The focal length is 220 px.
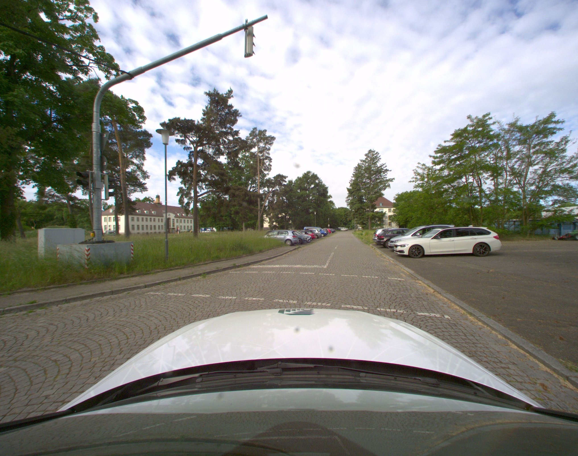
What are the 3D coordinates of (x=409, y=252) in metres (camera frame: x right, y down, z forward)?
(5.83, 1.28, 10.82)

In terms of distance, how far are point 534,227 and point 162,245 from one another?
27297mm

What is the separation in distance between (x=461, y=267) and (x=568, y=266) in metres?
3.16

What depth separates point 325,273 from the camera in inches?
295

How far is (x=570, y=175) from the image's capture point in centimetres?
1562

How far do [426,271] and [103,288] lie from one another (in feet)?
33.1

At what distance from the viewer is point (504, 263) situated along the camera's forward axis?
322 inches

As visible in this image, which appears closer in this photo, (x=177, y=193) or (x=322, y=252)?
(x=322, y=252)

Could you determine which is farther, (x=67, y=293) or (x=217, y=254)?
(x=217, y=254)

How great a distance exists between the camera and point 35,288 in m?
5.70

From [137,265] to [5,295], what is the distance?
9.45 feet

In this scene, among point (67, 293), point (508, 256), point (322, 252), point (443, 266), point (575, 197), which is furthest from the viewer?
point (575, 197)

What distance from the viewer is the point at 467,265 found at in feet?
26.8

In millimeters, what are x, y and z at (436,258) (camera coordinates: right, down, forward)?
(6850, 1500, 10328)

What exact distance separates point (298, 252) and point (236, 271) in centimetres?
671

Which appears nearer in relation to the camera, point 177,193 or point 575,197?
point 575,197

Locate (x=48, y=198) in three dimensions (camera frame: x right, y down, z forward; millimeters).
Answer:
(-49516, -5672, 43878)

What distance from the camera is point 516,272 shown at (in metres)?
6.77

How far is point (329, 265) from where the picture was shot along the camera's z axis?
895cm

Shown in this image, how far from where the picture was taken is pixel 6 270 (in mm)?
5902

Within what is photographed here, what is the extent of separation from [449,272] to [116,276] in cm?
1085

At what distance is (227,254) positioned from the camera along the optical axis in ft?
36.4

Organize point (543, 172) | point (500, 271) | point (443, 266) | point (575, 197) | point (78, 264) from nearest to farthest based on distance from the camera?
point (78, 264) → point (500, 271) → point (443, 266) → point (575, 197) → point (543, 172)
